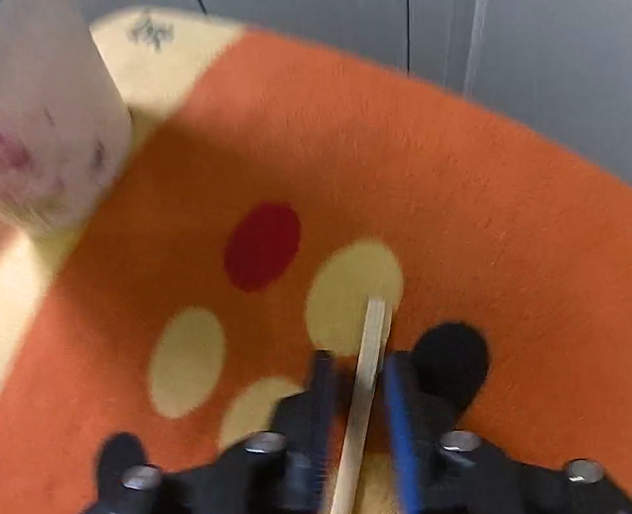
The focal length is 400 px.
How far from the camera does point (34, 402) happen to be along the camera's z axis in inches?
5.81

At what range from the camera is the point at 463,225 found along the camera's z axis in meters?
0.139

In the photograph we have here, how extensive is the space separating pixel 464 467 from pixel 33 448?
0.605 ft

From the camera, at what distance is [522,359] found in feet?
0.390

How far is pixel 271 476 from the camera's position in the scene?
73 millimetres

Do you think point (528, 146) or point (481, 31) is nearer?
point (528, 146)

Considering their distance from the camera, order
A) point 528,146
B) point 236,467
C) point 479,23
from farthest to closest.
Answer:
point 479,23
point 528,146
point 236,467

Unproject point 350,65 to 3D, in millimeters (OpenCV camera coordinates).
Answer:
(15, -92, 178)

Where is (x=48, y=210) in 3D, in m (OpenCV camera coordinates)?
(-0.126, -0.022, 0.159)

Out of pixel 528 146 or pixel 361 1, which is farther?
pixel 361 1

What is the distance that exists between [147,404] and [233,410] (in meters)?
0.037

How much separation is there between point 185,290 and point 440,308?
0.095 meters

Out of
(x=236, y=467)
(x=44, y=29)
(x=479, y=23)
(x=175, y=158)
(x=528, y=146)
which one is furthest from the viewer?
(x=479, y=23)

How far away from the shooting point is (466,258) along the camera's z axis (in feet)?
0.442

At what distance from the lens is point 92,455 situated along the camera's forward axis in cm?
13.4

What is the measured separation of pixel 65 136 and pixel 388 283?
144 millimetres

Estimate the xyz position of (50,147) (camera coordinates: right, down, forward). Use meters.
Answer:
(-0.111, -0.045, 0.137)

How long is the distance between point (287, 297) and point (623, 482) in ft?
0.463

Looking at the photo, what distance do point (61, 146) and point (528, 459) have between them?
0.213 metres

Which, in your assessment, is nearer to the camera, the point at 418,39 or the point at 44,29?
the point at 44,29

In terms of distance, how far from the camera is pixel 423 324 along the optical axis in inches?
5.12

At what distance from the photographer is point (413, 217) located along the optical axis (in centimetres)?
14.4

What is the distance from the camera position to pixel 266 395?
13.2 centimetres
